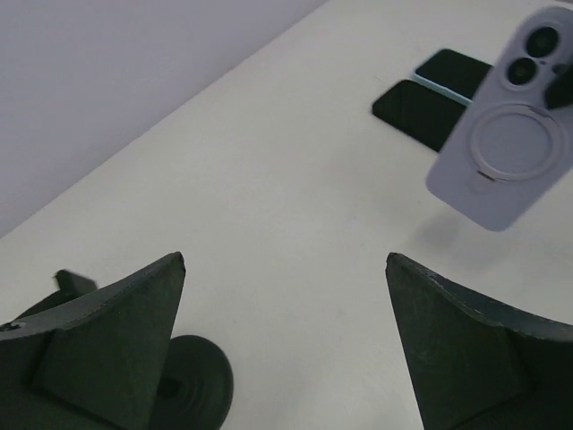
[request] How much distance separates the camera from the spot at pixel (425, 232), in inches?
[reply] About 15.4 in
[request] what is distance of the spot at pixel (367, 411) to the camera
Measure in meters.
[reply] About 0.317 m
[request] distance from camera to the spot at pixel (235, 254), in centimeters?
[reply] About 44.1 cm
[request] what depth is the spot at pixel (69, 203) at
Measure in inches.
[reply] About 22.6 in
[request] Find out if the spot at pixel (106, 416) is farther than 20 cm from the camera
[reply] No
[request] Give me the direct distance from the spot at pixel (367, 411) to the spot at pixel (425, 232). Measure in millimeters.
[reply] About 195 mm
